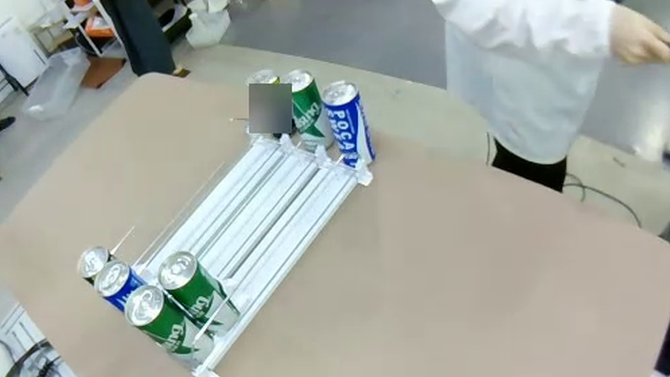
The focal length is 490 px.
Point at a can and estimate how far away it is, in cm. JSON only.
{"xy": [342, 98], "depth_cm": 63.5}
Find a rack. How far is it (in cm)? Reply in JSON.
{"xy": [264, 206], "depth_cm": 74.5}
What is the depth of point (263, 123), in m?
0.801
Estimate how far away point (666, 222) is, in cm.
135.3
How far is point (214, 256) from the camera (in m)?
0.725
